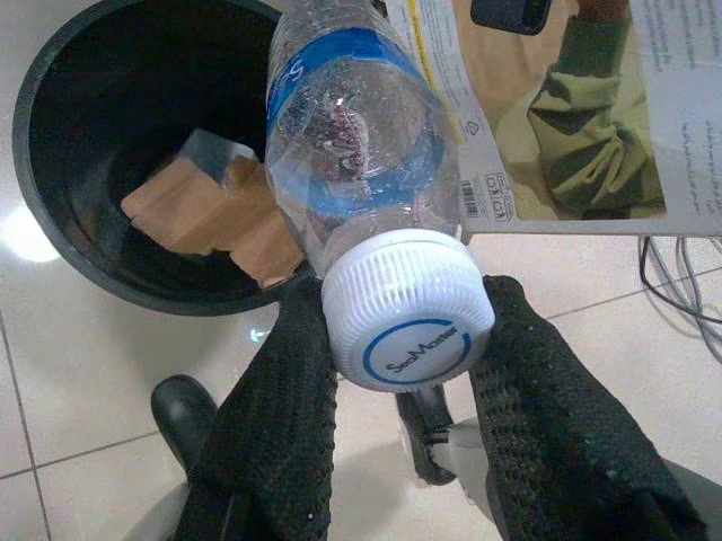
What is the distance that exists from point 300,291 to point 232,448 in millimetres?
36

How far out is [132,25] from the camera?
341 mm

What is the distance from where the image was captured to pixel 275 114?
0.390 ft

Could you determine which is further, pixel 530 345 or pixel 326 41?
pixel 326 41

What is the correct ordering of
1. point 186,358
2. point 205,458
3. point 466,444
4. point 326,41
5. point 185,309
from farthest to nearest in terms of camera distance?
point 186,358
point 466,444
point 185,309
point 326,41
point 205,458

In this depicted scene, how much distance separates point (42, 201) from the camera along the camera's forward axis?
1.010ft

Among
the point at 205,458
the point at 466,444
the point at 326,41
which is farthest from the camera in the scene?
the point at 466,444

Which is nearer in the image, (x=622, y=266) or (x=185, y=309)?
(x=185, y=309)

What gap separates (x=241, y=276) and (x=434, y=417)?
1.092 ft

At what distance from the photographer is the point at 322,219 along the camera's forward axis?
0.099 m

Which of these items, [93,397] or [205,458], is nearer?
[205,458]

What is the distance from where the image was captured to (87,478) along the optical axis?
53.2 cm

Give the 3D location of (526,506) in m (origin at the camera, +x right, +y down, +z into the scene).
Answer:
(0.023, 0.034, 0.066)

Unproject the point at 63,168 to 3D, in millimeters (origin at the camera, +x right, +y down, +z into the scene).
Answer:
(-236, -79, 358)

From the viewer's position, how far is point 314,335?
7.4cm

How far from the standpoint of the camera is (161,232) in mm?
469

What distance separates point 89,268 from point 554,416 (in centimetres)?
33.1

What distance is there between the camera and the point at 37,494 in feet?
1.704

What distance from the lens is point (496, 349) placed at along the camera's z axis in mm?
76

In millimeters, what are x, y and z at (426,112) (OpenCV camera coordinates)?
(15, -38, 111)

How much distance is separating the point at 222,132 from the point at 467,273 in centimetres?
50.9

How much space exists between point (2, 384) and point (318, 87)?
0.595 m

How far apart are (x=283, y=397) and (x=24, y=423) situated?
614mm
